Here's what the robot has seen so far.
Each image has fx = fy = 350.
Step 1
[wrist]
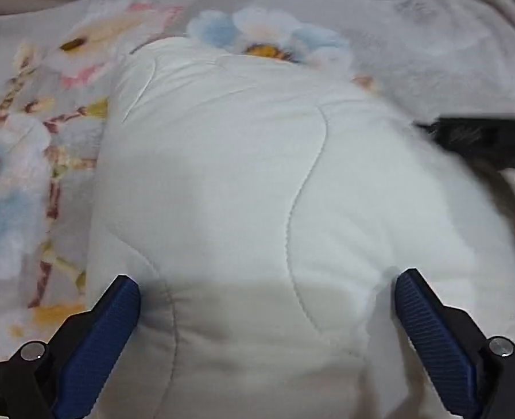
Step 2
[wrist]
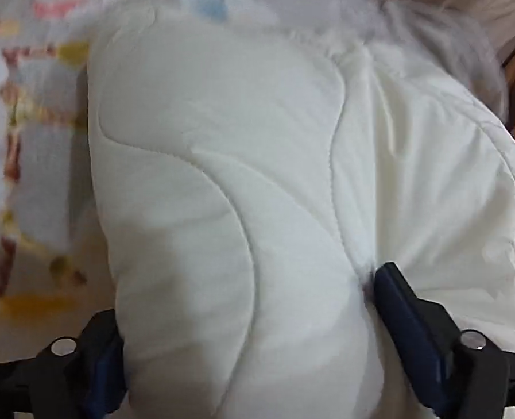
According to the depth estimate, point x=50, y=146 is 20.1 cm from the camera.
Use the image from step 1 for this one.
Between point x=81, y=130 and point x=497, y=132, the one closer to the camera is point x=497, y=132.
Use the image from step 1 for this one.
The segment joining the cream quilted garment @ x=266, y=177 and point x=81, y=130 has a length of 23.7 cm.
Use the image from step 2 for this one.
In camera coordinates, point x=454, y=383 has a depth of 7.0 cm.
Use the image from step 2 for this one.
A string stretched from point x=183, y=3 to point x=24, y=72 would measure 16.2 cm.
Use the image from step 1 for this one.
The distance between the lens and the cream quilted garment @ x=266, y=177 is 12.5 cm.
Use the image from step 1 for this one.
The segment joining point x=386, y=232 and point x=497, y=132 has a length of 6.3 cm.
